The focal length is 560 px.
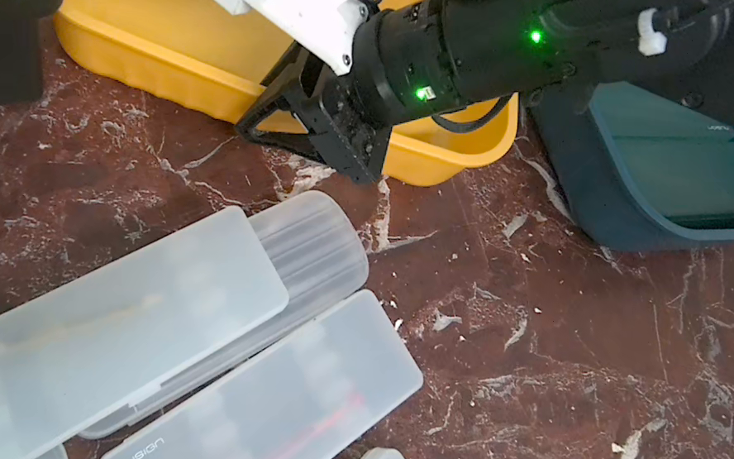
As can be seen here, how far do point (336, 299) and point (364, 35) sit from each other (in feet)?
0.526

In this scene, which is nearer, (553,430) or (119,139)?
(119,139)

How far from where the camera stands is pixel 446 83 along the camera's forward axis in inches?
11.50

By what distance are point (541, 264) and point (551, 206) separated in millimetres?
57

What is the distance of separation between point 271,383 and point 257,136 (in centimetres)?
15.1

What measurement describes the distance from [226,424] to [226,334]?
0.160 feet

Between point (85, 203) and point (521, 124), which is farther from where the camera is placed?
point (521, 124)

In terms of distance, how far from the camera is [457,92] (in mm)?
294

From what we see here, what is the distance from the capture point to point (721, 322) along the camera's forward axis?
558 mm

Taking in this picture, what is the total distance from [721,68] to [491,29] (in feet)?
0.283

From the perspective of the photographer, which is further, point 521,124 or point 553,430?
point 521,124

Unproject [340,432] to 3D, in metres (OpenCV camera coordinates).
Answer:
(-0.019, 0.113, 0.343)

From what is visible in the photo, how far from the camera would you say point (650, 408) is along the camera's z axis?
1.595 ft

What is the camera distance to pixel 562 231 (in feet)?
1.697

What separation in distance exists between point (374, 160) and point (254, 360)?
134 mm

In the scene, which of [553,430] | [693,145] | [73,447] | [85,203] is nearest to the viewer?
[73,447]

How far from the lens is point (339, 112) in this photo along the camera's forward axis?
1.002 feet

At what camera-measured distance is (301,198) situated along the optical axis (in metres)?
0.392

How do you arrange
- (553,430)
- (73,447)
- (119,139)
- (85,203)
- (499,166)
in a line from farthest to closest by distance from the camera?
(499,166), (553,430), (119,139), (85,203), (73,447)

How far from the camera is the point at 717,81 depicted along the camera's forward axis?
236 millimetres

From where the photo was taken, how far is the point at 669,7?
21.9 cm

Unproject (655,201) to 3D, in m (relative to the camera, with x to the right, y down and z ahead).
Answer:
(0.236, -0.025, 0.537)

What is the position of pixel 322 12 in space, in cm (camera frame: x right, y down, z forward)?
(-2.6, -11.1, 29.9)
